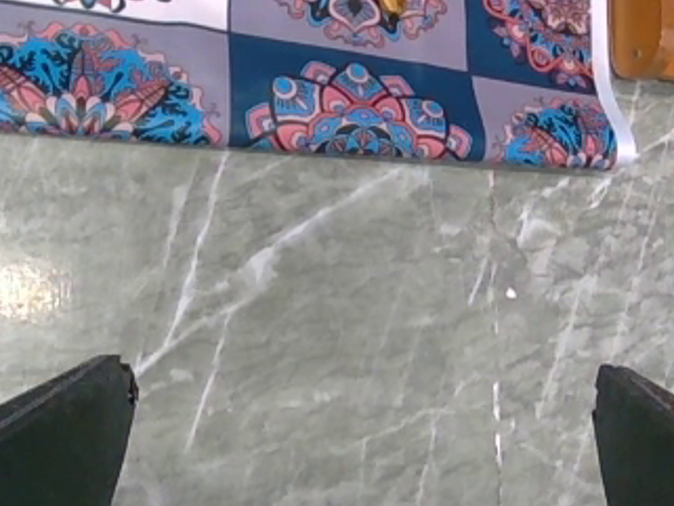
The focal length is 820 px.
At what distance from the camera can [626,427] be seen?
0.12 metres

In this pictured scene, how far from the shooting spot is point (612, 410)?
132mm

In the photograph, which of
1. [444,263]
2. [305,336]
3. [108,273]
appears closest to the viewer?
[108,273]

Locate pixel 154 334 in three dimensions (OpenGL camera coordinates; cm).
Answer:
(-7.2, -3.3, -33.3)

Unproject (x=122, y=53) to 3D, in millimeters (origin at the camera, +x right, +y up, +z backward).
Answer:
(-87, 81, -345)

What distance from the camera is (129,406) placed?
16.2 cm

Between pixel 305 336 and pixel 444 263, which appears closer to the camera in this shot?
pixel 305 336

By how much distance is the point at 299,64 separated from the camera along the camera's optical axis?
365 millimetres

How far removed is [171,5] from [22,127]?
82 millimetres

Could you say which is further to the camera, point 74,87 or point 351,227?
point 351,227

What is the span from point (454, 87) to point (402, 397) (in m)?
0.15

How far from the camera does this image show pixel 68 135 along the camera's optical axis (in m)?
0.33

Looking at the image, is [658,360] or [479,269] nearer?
[479,269]

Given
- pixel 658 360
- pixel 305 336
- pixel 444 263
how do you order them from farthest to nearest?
pixel 658 360
pixel 444 263
pixel 305 336

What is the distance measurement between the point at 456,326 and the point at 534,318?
0.139ft

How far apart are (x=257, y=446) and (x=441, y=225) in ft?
0.43

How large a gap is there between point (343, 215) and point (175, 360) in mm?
96

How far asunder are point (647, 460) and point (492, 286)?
0.28 meters

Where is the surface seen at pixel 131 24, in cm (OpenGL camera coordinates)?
(-8.4, 9.4, -34.8)

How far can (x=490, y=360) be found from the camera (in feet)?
1.25

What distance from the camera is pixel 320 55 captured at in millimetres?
371

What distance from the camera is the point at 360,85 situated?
0.37m

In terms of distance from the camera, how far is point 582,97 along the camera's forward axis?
0.41 meters
